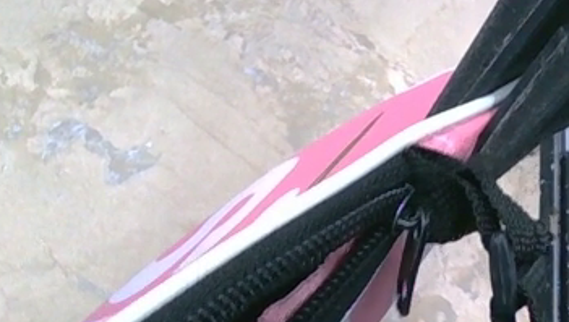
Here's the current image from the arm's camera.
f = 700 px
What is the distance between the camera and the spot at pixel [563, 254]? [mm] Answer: 413
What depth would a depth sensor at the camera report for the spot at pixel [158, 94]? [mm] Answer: 453
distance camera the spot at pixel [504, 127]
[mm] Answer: 134
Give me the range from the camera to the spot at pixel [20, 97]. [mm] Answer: 432
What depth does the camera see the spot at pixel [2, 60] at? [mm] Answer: 449
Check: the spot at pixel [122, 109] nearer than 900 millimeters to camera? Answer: yes
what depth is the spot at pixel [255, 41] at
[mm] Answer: 506
